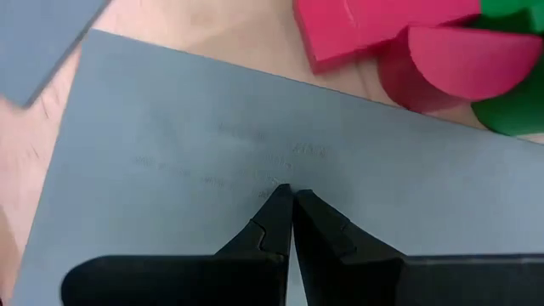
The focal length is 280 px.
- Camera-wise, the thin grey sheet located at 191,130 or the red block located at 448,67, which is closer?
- the red block
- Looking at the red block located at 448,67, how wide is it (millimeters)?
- 24 mm
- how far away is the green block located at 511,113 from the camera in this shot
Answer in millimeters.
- 95 mm
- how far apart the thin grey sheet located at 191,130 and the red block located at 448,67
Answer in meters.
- 0.096 m
